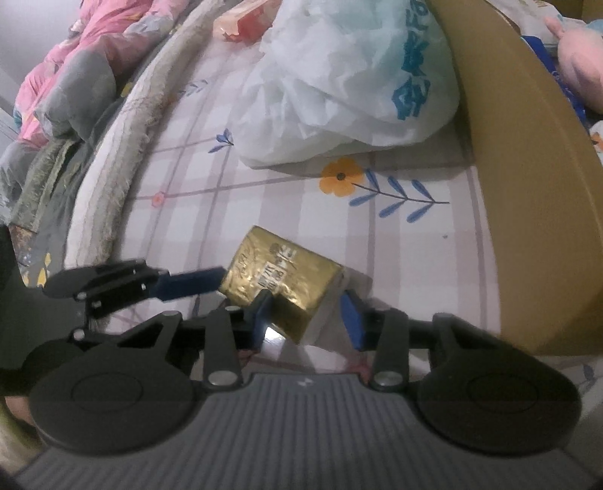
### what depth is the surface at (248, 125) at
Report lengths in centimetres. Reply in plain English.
The distance from the camera to the surface at (248, 125) is 21.7 centimetres.

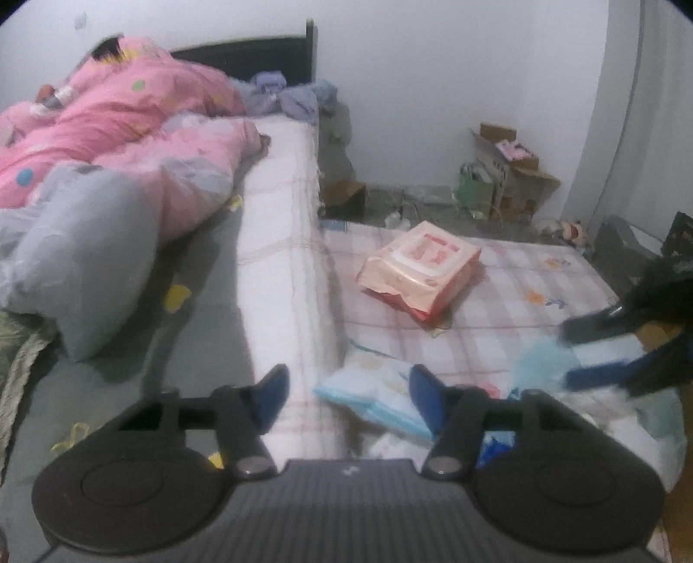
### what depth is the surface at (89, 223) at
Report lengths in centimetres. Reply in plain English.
The distance from the camera to the surface at (89, 223) is 23.0 centimetres.

